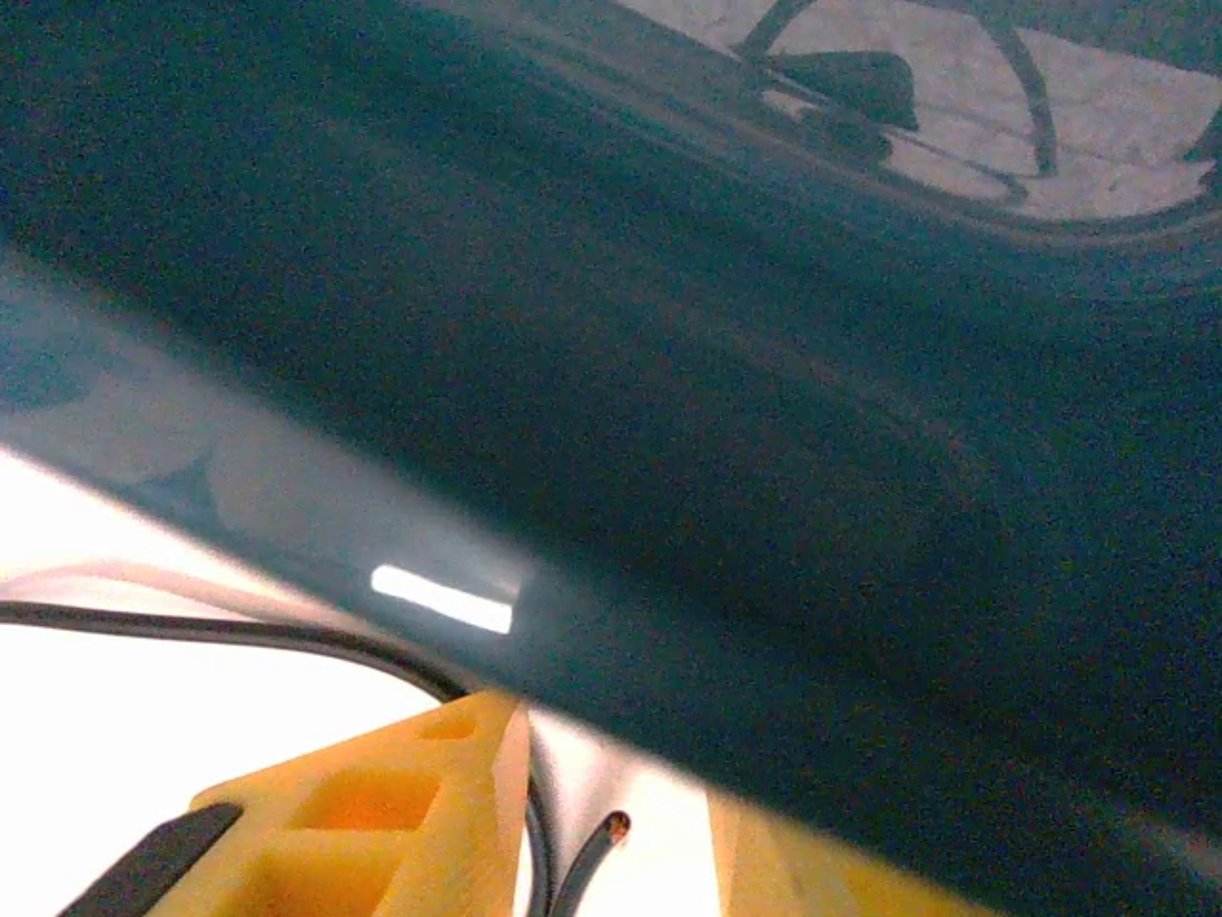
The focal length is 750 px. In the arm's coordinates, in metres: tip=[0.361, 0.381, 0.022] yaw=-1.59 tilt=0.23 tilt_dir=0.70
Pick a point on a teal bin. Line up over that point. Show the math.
Teal bin: pixel (669, 383)
Spot straight below the gripper: (621, 712)
Gap right in the picture: about 0.004 m
Gap up in the picture: about 0.043 m
Picture right, in the arm's axes = (cos(yaw), sin(yaw)) = (cos(-1.59), sin(-1.59)) = (-0.019, -1.000)
Picture up, in the arm's axes = (-sin(yaw), cos(yaw)) = (1.000, -0.019)
Move = gap right * picture right + gap up * picture up = 0.004 * (-0.019, -1.000) + 0.043 * (1.000, -0.019) = (0.043, -0.005) m
Goal = tip + move = (0.361, 0.381) + (0.043, -0.005) = (0.404, 0.376) m
Distance to move = sqrt(0.043^2 + (-0.005)^2) = 0.043 m
Lined up already (within 0.02 m)? 0.043 >= 0.02, so no
